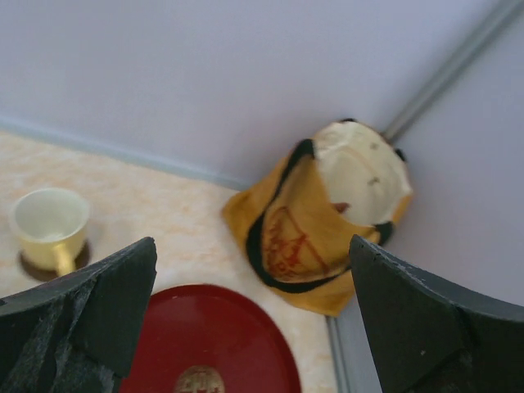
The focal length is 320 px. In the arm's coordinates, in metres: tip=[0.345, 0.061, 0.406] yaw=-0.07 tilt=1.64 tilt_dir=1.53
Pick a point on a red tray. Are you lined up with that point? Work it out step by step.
Red tray: pixel (208, 340)
Where the gripper would land if it went straight down: below the image
Gap right in the image ≈ 0.074 m
Gap up in the image ≈ 0.096 m
Image right, in the arm's axes = (cos(yaw), sin(yaw)) = (cos(-0.07), sin(-0.07)) = (0.998, -0.070)
Image up, in the arm's axes = (-sin(yaw), cos(yaw)) = (0.070, 0.998)
Move = gap right · image right + gap up · image up = 0.074 · (0.998, -0.070) + 0.096 · (0.070, 0.998) = (0.081, 0.091) m
Target = tip + move = (0.345, 0.061) + (0.081, 0.091) = (0.426, 0.152) m
Distance to move = √(0.081² + 0.091²) = 0.122 m
Lined up (within 0.02 m)? 0.122 ≥ 0.02, so no
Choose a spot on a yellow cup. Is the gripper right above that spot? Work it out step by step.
Yellow cup: pixel (47, 219)
Where the gripper would land if it went straight down: below the image
Gap right in the image ≈ -0.187 m
Gap up in the image ≈ 0.201 m
Image right, in the arm's axes = (cos(yaw), sin(yaw)) = (cos(-0.07), sin(-0.07)) = (0.998, -0.070)
Image up, in the arm's axes = (-sin(yaw), cos(yaw)) = (0.070, 0.998)
Move = gap right · image right + gap up · image up = -0.187 · (0.998, -0.070) + 0.201 · (0.070, 0.998) = (-0.173, 0.214) m
Target = tip + move = (0.345, 0.061) + (-0.173, 0.214) = (0.172, 0.275) m
Distance to move = √((-0.173)² + 0.214²) = 0.275 m
Lined up (within 0.02 m)? 0.275 ≥ 0.02, so no
